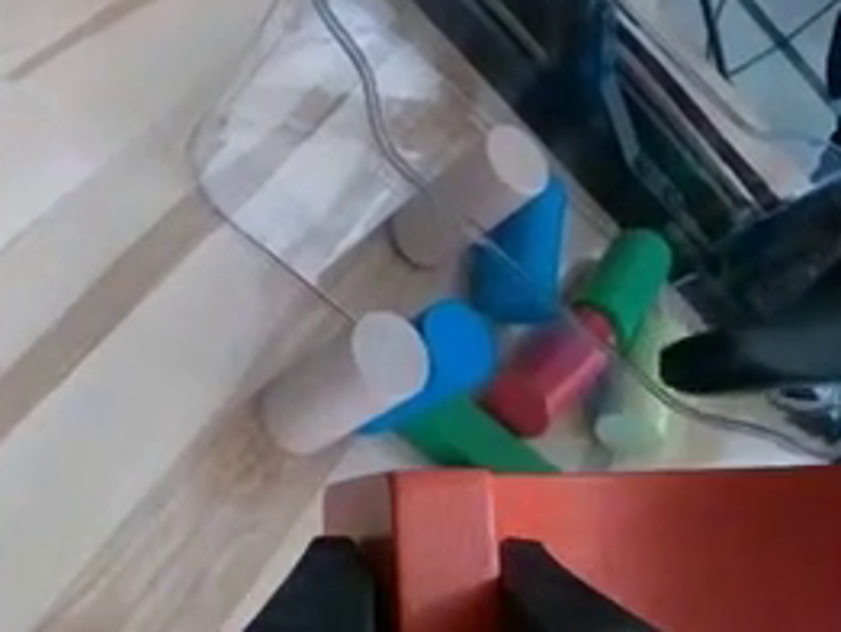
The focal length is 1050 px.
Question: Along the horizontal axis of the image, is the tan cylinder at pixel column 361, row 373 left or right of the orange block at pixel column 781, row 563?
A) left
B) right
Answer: A

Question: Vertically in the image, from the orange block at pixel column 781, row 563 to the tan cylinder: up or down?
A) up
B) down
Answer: A

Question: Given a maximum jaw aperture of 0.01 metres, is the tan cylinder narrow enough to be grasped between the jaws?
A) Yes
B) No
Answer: B

